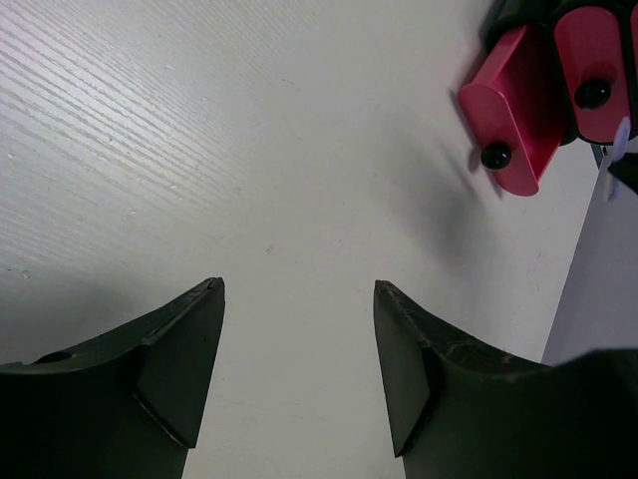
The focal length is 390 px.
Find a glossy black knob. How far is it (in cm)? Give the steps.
Position in the image: (592, 95)
Opposite edges: (592, 79), (592, 109)
Size in the image = 109 - 79 = 30 px
Physical size ≈ 2.9 cm
Depth = focal length · physical size / size in the image = 390 · 2.9 / 30 = 37.7 cm
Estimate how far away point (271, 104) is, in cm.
26.3
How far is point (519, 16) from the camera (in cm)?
38.1
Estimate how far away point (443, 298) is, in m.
0.443
